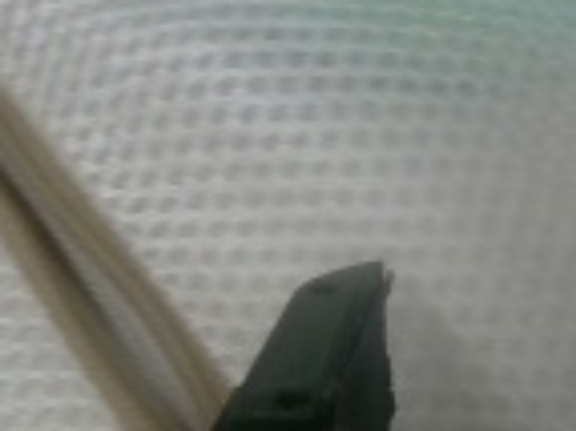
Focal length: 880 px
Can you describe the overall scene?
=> A close-up view shows a whitish surface covered in rows of small dimples, with a greenish tint along the top. A long tan-edged object with a dark and pale middle runs diagonally on the left. A dark, pointed piece, likely a gripper finger, reaches up from the bottom.
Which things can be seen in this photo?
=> A pale textured surface, a long tan-edged object and a dark pointed piece that is likely a gripper finger.
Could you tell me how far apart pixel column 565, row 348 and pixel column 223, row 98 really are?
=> It's about 7.5 centimeters.
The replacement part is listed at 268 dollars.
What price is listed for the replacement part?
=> 268 dollars
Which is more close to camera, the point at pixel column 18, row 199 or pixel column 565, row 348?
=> Going with pixel column 565, row 348.
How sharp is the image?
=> It is blurry and low in detail.
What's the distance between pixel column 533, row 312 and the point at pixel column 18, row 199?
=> That's roughly 9.0 centimeters.
